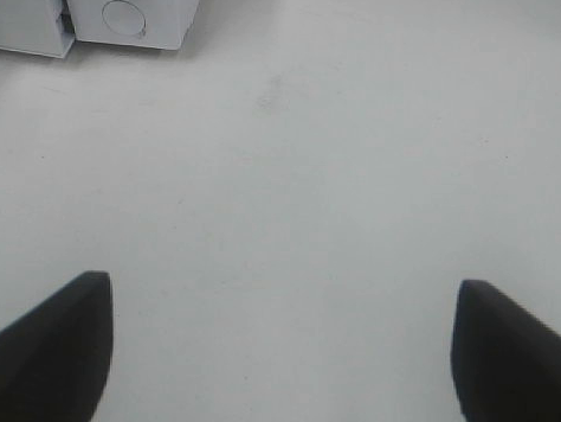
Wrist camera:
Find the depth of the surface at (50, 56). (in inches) 20.5 in from the camera.
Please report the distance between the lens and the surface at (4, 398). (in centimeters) Roughly 7.6 cm from the viewpoint.
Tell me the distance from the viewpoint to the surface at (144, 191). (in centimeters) It's roughly 44.0 cm from the lens.
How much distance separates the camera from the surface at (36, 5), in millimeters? The depth is 488 mm.
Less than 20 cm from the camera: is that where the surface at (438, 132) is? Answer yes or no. no
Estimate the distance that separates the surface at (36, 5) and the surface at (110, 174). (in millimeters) Roughly 167 mm in a straight line.
